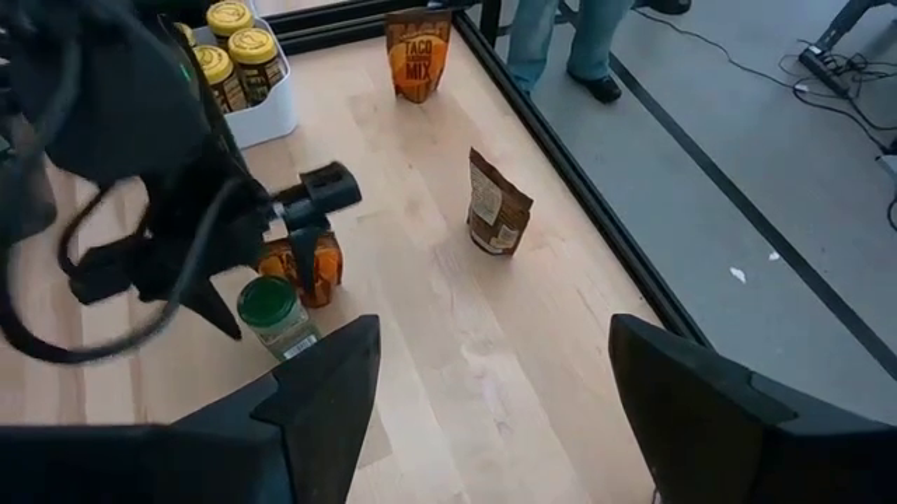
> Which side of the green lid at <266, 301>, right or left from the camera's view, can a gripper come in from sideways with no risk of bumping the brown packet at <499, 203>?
Left.
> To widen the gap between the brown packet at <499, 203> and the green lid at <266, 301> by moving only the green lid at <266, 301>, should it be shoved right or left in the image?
Left.
